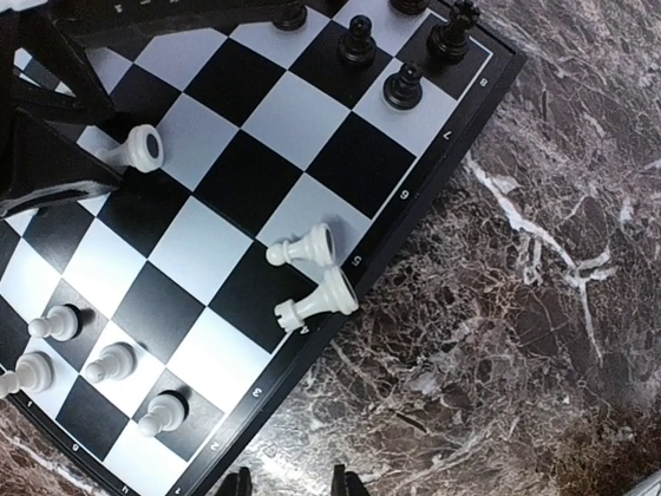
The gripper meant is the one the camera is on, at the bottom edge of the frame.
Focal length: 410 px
- what depth is the white chessmen near 165,412 at
(Unit: centimeters)
- 15.2 centimetres
- what correction lines the end effector up with the black chessmen near 401,89? horizontal and vertical
(Unit: centimeters)
- Right by 4.1 centimetres / up by 9.4 centimetres
- Is the gripper lined up with the white chessmen near 165,412 to within 4 centimetres? Write 1 for yes and 0 for no.
- 0
- Left or right: which way must the jaws travel to line up with the white pawn near 32,377?
- Left
- How far ahead along the tool axis is the white pawn near 32,377 from the TCP (centimeters)?
- 5.9 centimetres
